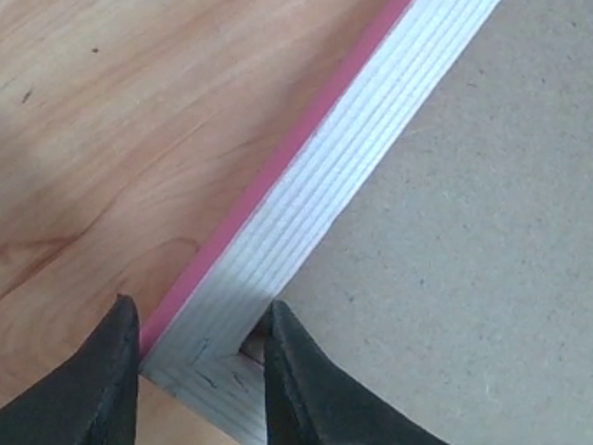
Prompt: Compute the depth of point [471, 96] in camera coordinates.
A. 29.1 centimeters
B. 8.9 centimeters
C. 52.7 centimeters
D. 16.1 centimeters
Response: D. 16.1 centimeters

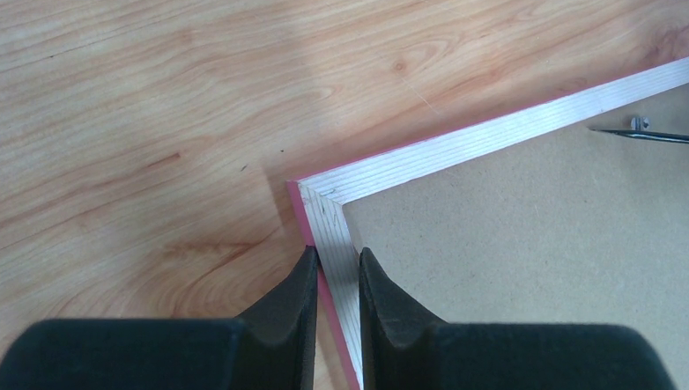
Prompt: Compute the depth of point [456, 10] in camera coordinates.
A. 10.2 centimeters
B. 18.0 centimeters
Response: B. 18.0 centimeters

